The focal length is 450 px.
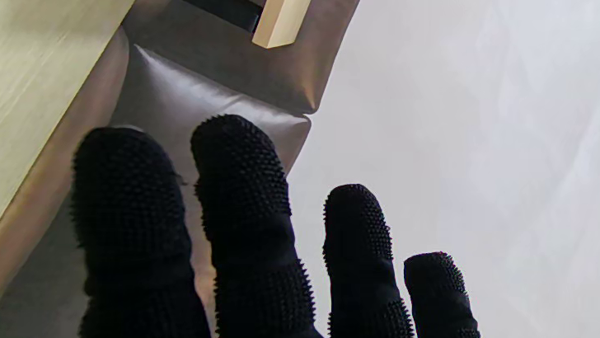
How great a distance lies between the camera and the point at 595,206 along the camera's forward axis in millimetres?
544

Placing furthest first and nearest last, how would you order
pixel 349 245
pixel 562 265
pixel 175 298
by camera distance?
1. pixel 562 265
2. pixel 349 245
3. pixel 175 298

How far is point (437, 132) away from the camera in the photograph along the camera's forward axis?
0.54 meters

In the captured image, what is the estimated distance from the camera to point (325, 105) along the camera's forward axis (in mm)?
540

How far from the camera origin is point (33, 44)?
0.41 m

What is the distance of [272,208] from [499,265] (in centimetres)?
49.6

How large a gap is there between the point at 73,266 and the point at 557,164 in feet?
1.90

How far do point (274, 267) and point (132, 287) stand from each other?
0.077 ft

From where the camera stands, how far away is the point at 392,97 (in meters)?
0.54

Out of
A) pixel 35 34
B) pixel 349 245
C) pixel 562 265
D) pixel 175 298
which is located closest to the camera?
pixel 175 298

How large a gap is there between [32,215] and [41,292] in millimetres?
76

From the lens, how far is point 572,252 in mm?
522

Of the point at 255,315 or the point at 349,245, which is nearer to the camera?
the point at 255,315

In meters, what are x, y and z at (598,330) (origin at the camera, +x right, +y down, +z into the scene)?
(0.374, 0.202, 0.500)

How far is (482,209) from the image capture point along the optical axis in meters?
0.52

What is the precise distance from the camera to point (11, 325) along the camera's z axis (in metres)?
0.46

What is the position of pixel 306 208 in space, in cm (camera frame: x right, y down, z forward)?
(0.9, 4.5, 51.7)

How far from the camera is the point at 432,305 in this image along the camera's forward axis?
112 mm

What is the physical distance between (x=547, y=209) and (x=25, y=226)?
1.916 ft

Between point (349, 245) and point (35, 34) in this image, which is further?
point (35, 34)

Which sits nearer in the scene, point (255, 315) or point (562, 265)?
point (255, 315)

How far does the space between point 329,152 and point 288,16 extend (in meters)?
0.16

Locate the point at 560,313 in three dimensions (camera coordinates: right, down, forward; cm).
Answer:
(32.0, 17.8, 50.1)
